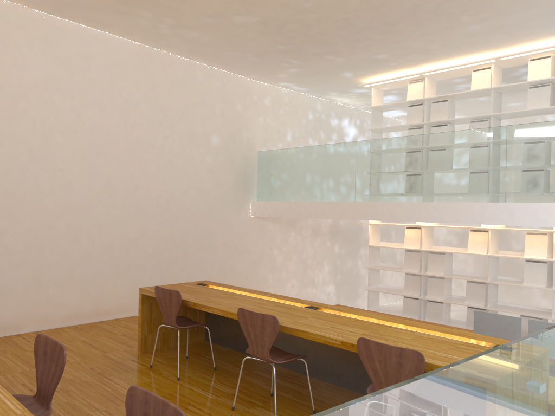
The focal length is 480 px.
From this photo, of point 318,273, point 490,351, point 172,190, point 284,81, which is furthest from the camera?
point 318,273

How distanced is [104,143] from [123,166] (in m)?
0.34

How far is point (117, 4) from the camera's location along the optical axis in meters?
4.93

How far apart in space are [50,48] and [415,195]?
4.34 metres

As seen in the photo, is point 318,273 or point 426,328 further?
point 318,273

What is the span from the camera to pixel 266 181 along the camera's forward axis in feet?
23.6

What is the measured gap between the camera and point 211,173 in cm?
674

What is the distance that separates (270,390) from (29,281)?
9.93 feet

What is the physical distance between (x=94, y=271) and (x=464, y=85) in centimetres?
591

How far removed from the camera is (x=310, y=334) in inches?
116

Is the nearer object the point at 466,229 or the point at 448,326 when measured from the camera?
the point at 448,326

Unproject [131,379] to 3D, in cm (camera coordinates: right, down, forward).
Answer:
(-114, 134, 376)

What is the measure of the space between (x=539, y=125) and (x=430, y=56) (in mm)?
1926

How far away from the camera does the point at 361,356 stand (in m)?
2.51

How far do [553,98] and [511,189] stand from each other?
1698 mm

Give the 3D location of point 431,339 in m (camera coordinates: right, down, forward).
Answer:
(0.90, 0.77, 2.82)

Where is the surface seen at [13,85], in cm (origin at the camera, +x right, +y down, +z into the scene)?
(-271, -126, 494)

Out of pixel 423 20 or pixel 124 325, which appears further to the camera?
pixel 124 325

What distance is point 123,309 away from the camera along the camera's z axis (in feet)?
19.1

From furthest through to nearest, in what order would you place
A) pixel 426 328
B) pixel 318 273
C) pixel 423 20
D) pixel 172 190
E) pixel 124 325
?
pixel 318 273, pixel 172 190, pixel 124 325, pixel 423 20, pixel 426 328

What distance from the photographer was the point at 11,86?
16.2ft

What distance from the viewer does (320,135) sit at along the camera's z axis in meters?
8.40

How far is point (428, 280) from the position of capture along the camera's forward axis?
6.59 metres
